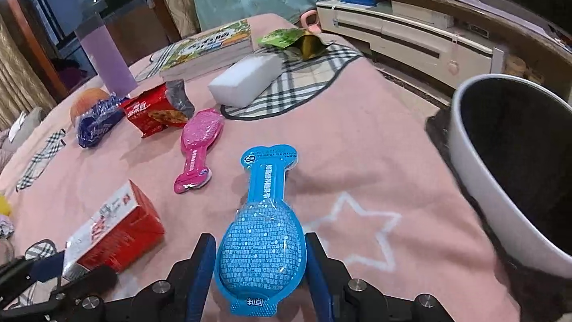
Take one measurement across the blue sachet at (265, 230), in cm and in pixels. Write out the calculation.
True size ≈ 3.6 cm
Edge pixels: (231, 223), (305, 239)
Apparent size = sqrt((305 - 231)^2 + (239 - 223)^2) = 76 px
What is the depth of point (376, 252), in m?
0.116
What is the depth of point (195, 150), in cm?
21.8
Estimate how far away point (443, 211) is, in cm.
10.9
